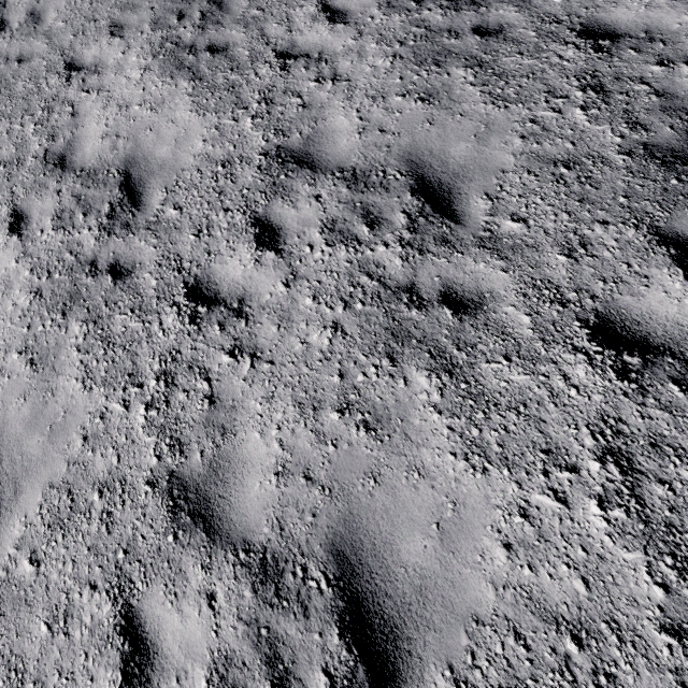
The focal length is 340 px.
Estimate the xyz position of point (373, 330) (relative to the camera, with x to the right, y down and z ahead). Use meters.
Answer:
(0.29, -0.13, 3.39)

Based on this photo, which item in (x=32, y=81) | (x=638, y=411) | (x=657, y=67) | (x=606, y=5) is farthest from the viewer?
(x=32, y=81)

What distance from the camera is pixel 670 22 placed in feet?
13.6

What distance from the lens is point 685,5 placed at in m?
4.20

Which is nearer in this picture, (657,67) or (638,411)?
(638,411)

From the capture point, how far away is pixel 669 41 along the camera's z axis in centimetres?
404

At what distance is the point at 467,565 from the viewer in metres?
2.57

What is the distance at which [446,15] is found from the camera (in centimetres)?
494

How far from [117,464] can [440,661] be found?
130 inches

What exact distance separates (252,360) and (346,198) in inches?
86.1

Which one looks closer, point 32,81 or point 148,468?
point 148,468

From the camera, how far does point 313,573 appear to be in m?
2.75

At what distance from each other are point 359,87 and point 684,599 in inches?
239

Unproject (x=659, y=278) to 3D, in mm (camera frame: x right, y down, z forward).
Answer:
(2761, -569, 3010)

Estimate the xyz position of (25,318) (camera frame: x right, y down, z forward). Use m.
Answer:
(-4.11, -0.33, 4.43)

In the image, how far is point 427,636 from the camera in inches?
97.0

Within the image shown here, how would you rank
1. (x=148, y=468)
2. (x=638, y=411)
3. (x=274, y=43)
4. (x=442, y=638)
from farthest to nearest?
(x=274, y=43)
(x=148, y=468)
(x=638, y=411)
(x=442, y=638)

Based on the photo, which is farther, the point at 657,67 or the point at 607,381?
the point at 657,67

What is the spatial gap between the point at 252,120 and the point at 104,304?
3.21 meters

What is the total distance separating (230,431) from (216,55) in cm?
604

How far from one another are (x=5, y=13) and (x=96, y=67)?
350 cm

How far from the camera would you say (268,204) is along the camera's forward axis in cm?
425

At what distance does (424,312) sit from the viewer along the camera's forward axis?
336 centimetres
